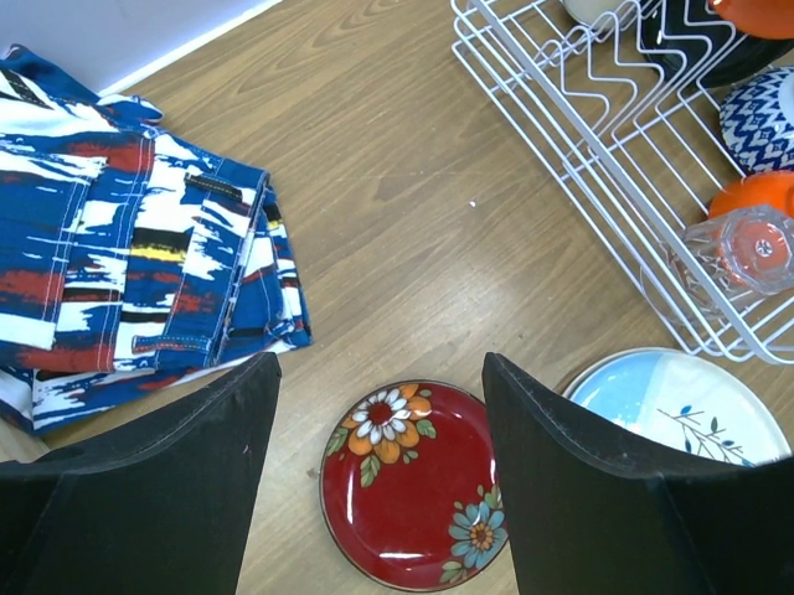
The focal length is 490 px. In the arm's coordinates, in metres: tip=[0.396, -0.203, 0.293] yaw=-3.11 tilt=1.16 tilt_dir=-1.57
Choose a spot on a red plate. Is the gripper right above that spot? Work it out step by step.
Red plate: pixel (410, 490)
Where the gripper would land: (371, 415)
Offset right in the image ≈ 0.031 m
Offset up in the image ≈ -0.058 m
Image right, in the arm's axes = (cos(yaw), sin(yaw)) = (cos(-3.11), sin(-3.11)) = (-1.000, -0.032)
Image up, in the arm's axes = (-sin(yaw), cos(yaw)) = (0.032, -1.000)
Move = offset right · image right + offset up · image up = 0.031 · (-1.000, -0.032) + (-0.058) · (0.032, -1.000) = (-0.033, 0.057) m
Target = tip + move = (0.396, -0.203) + (-0.033, 0.057) = (0.363, -0.146) m
Distance to move = √((-0.033)² + 0.057²) = 0.066 m
Lined up (within 0.02 m)? 0.066 ≥ 0.02, so no
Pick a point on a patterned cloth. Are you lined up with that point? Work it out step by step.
Patterned cloth: pixel (147, 265)
Where the gripper would land: (371, 415)
Offset right in the image ≈ -0.179 m
Offset up in the image ≈ 0.114 m
Image right, in the arm's axes = (cos(yaw), sin(yaw)) = (cos(-3.11), sin(-3.11)) = (-1.000, -0.032)
Image up, in the arm's axes = (-sin(yaw), cos(yaw)) = (0.032, -1.000)
Move = offset right · image right + offset up · image up = -0.179 · (-1.000, -0.032) + 0.114 · (0.032, -1.000) = (0.183, -0.108) m
Target = tip + move = (0.396, -0.203) + (0.183, -0.108) = (0.579, -0.311) m
Distance to move = √(0.183² + (-0.108)²) = 0.212 m
Lined up (within 0.02 m)? 0.212 ≥ 0.02, so no
